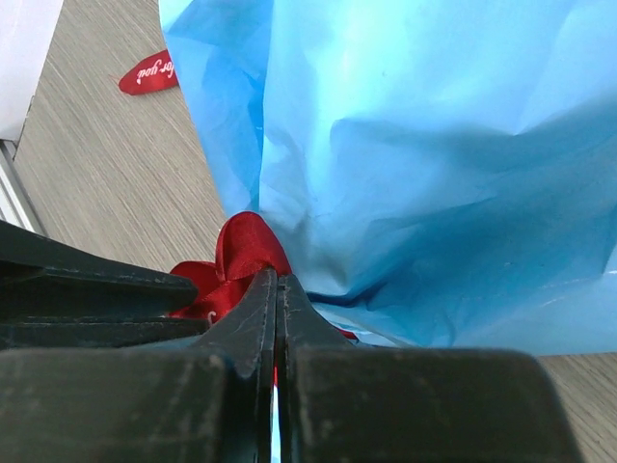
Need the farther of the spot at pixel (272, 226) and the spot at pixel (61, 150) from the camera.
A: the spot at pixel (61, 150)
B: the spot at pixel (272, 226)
A
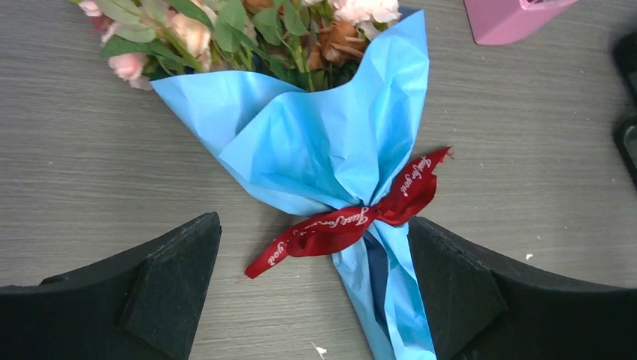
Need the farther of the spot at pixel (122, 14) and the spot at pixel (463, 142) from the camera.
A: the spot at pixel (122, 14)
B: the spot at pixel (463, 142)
B
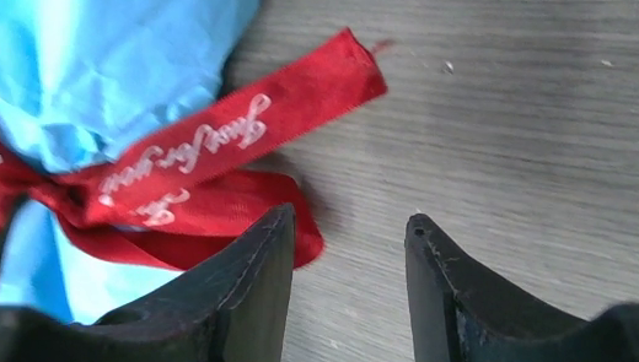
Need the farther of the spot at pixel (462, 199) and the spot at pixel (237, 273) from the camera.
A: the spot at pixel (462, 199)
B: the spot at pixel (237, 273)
A
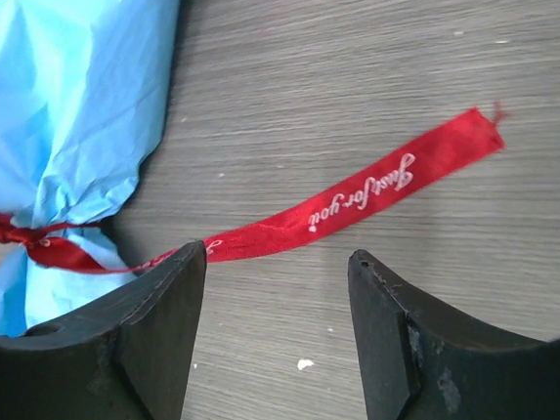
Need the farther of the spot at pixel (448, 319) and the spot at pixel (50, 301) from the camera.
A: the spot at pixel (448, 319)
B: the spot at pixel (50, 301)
B
